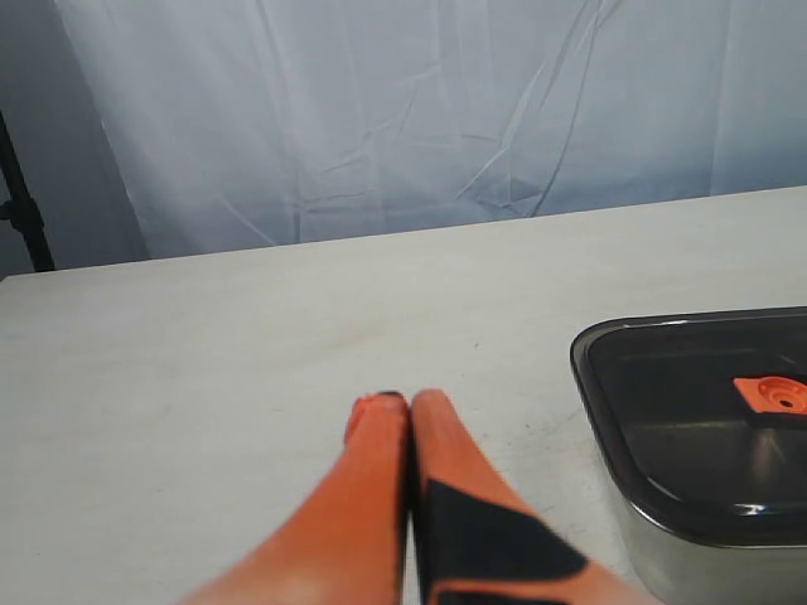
> How far must the jaws travel forward to reach the level of the lunch box, in centimetres? A rough figure will do. Don't use digits.
Ten centimetres.
